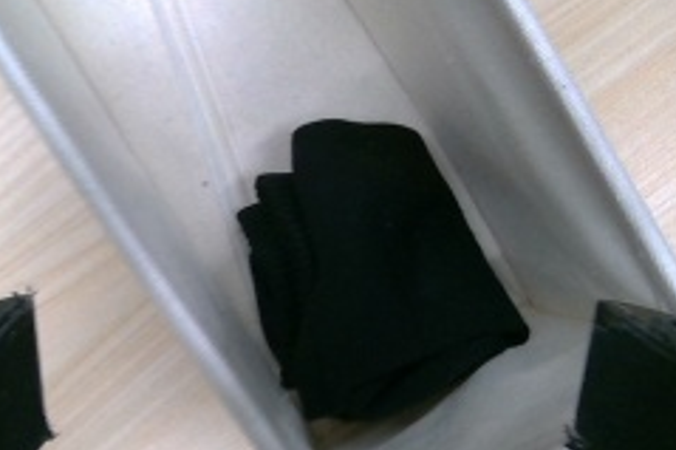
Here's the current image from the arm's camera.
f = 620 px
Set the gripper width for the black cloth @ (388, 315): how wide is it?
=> 7.9 centimeters
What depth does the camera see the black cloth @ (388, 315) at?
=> 18.7 centimeters
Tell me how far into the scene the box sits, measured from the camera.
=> 23.0 centimeters
